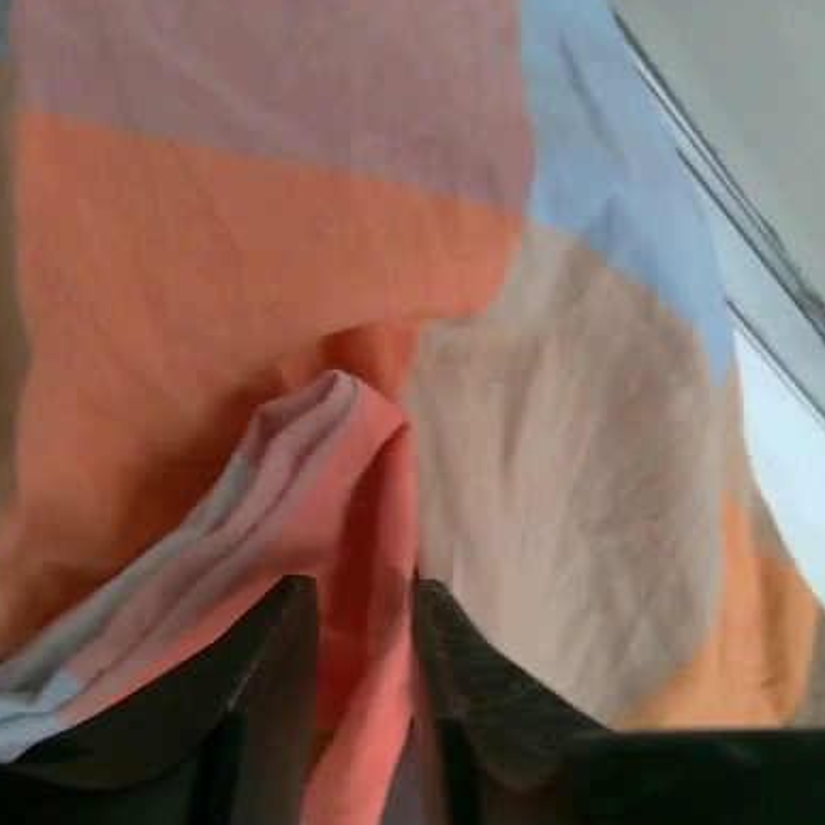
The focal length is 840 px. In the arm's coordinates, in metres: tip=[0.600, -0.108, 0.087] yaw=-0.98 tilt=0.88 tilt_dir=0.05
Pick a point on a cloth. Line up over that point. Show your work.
Cloth: pixel (206, 287)
Where the gripper would land: (338, 583)
Gap right in the image ~ -0.018 m
Gap up in the image ~ 0.054 m
Image right, in the arm's axes = (cos(yaw), sin(yaw)) = (cos(-0.98), sin(-0.98)) = (0.557, -0.830)
Image up, in the arm's axes = (-sin(yaw), cos(yaw)) = (0.830, 0.557)
Move = gap right * image right + gap up * image up = -0.018 * (0.557, -0.830) + 0.054 * (0.830, 0.557) = (0.035, 0.045) m
Goal = tip + move = (0.600, -0.108) + (0.035, 0.045) = (0.635, -0.063) m
Distance to move = sqrt(0.035**2 + 0.045**2) = 0.057 m
Lined up already (within 0.02 m)? 0.057 >= 0.02, so no
